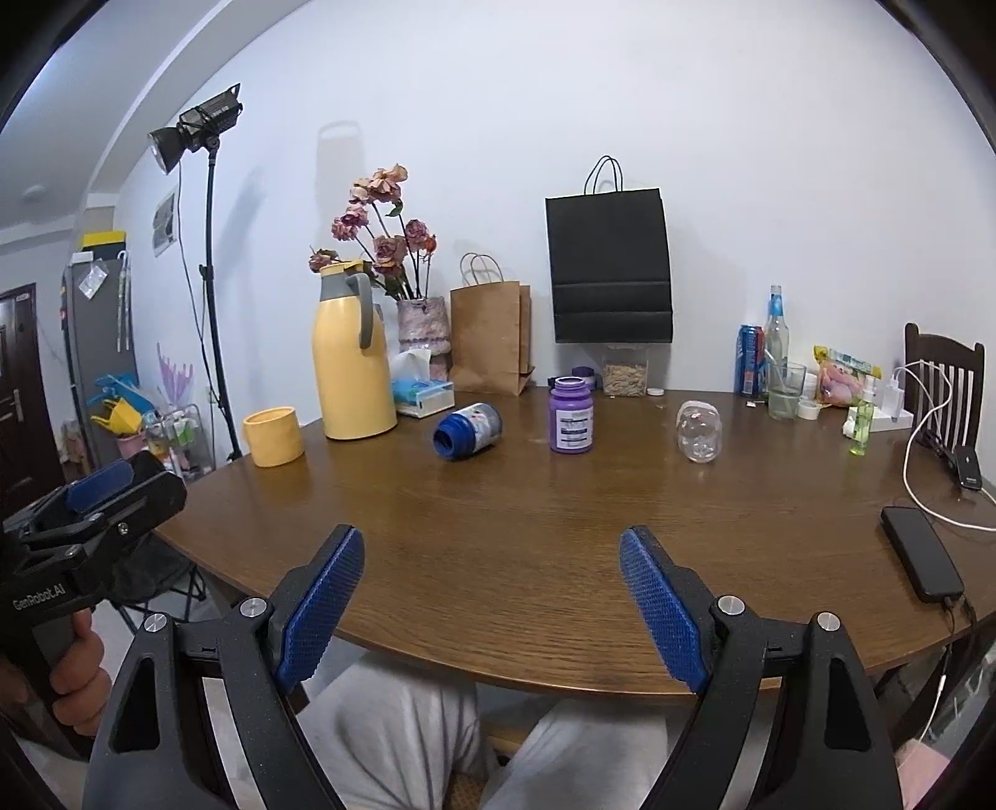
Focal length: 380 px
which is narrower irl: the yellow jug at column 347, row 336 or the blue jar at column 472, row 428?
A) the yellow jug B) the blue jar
B
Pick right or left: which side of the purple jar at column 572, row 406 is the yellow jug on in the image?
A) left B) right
A
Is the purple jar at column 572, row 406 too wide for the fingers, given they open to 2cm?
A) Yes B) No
A
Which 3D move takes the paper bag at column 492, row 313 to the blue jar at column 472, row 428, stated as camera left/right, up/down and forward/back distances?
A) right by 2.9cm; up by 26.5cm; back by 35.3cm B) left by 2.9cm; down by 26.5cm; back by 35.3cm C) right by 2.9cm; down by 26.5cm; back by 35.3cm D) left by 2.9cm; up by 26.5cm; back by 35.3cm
B
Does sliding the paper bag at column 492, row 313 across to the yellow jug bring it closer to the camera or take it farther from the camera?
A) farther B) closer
B
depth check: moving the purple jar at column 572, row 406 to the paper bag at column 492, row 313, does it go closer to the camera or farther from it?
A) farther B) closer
A
